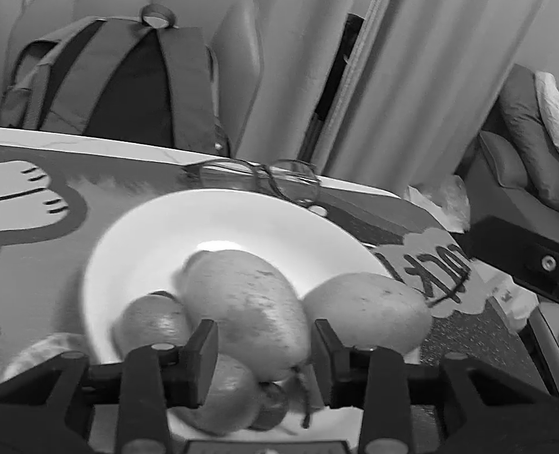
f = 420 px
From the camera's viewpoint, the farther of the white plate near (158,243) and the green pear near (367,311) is the white plate.
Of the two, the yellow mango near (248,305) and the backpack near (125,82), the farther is the backpack.
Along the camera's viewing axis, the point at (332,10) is one hundred thirty-five centimetres out.
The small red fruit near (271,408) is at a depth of twenty centimetres.
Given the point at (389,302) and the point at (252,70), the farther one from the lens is the point at (252,70).
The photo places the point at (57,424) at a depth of six centimetres.
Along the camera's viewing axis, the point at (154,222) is twenty-seven centimetres out.
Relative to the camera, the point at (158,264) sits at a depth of twenty-six centimetres.
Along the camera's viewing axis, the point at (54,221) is twenty-eight centimetres out.
